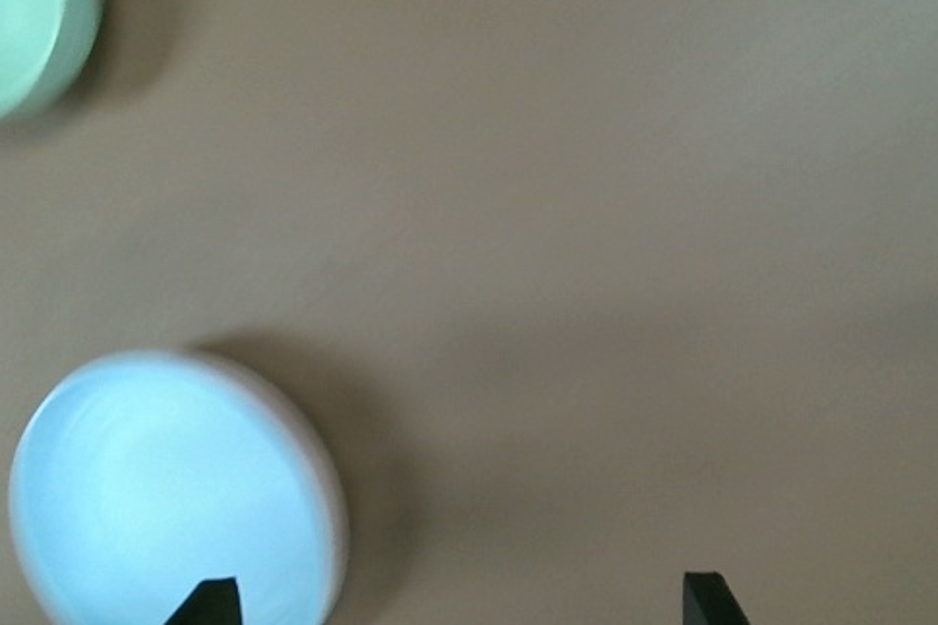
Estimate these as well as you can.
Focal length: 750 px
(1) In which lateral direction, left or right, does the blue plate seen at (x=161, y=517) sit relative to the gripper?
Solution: left
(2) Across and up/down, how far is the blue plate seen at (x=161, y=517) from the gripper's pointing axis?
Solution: The gripper should go 18.5 cm left and 8.3 cm down.
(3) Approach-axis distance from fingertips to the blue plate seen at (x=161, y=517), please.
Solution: Around 24.9 cm forward.
